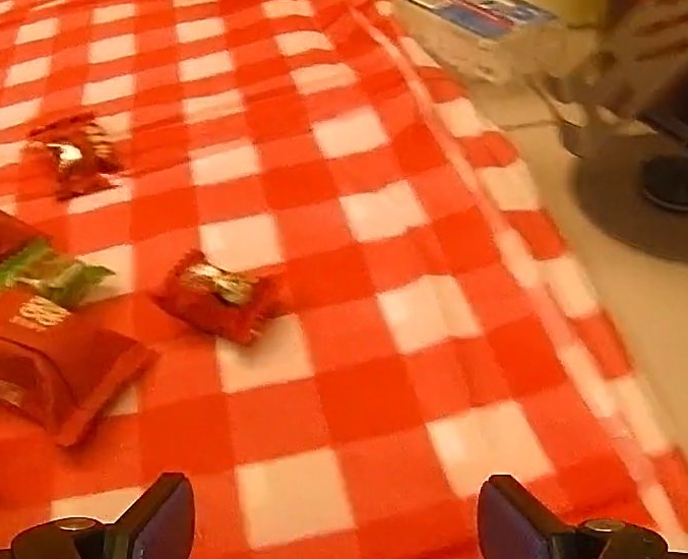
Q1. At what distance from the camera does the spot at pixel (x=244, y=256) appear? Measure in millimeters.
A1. It's 277 millimeters away.

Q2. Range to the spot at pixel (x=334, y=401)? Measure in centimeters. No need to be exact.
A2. Close to 22 centimeters.

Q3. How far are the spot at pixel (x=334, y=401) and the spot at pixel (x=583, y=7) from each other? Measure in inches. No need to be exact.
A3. Just about 12 inches.

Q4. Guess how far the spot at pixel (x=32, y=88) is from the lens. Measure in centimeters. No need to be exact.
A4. Roughly 41 centimeters.

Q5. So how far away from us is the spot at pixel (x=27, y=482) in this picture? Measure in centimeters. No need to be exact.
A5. Somewhere near 21 centimeters.

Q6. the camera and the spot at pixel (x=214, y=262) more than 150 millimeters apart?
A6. Yes

